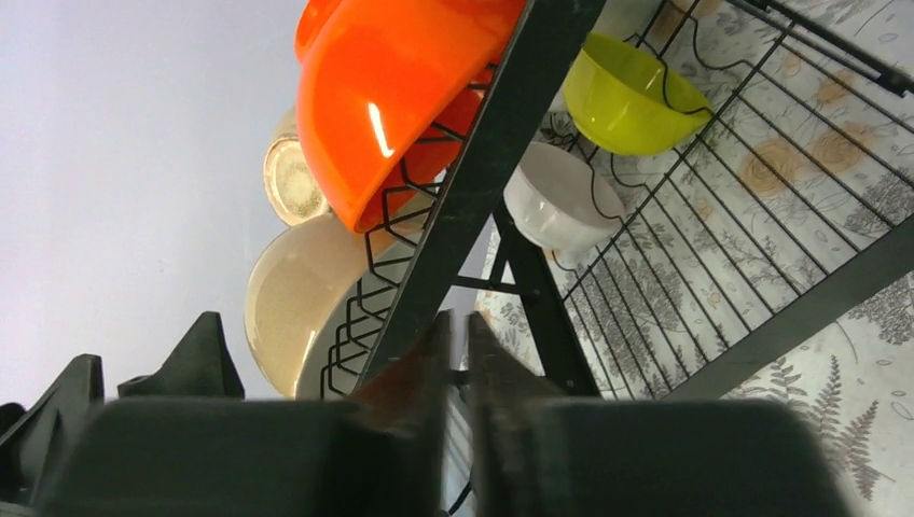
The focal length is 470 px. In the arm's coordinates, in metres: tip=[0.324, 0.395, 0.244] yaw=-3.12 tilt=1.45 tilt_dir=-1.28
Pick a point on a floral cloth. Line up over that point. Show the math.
Floral cloth: at (757, 220)
Spot straight below the gripper: (877, 369)
Gap right in the image ≈ -0.036 m
Gap up in the image ≈ 0.105 m
Image right, in the arm's axes = (cos(yaw), sin(yaw)) = (cos(-3.12), sin(-3.12)) = (-1.000, -0.022)
Image up, in the arm's axes = (-sin(yaw), cos(yaw)) = (0.022, -1.000)
Move = gap right × image right + gap up × image up = -0.036 × (-1.000, -0.022) + 0.105 × (0.022, -1.000) = (0.038, -0.104) m
Goal = tip + move = (0.324, 0.395) + (0.038, -0.104) = (0.362, 0.291) m
Distance to move = √(0.038² + (-0.104)²) = 0.111 m
Lined up before moving (within 0.02 m)? 0.111 ≥ 0.02, so no
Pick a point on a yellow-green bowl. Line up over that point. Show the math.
Yellow-green bowl: at (623, 115)
Spot straight below the gripper: (877, 369)
Gap right in the image ≈ -0.055 m
Gap up in the image ≈ 0.177 m
Image right, in the arm's axes = (cos(yaw), sin(yaw)) = (cos(-3.12), sin(-3.12)) = (-1.000, -0.022)
Image up, in the arm's axes = (-sin(yaw), cos(yaw)) = (0.022, -1.000)
Move = gap right × image right + gap up × image up = -0.055 × (-1.000, -0.022) + 0.177 × (0.022, -1.000) = (0.059, -0.176) m
Goal = tip + move = (0.324, 0.395) + (0.059, -0.176) = (0.383, 0.219) m
Distance to move = √(0.059² + (-0.176)²) = 0.186 m
Lined up before moving (within 0.02 m)? 0.186 ≥ 0.02, so no
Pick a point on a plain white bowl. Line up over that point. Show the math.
Plain white bowl: at (559, 221)
Spot straight below the gripper: (877, 369)
Gap right in the image ≈ -0.133 m
Gap up in the image ≈ 0.133 m
Image right, in the arm's axes = (cos(yaw), sin(yaw)) = (cos(-3.12), sin(-3.12)) = (-1.000, -0.022)
Image up, in the arm's axes = (-sin(yaw), cos(yaw)) = (0.022, -1.000)
Move = gap right × image right + gap up × image up = -0.133 × (-1.000, -0.022) + 0.133 × (0.022, -1.000) = (0.136, -0.130) m
Goal = tip + move = (0.324, 0.395) + (0.136, -0.130) = (0.460, 0.265) m
Distance to move = √(0.136² + (-0.130)²) = 0.188 m
Lined up before moving (within 0.02 m)? 0.188 ≥ 0.02, so no
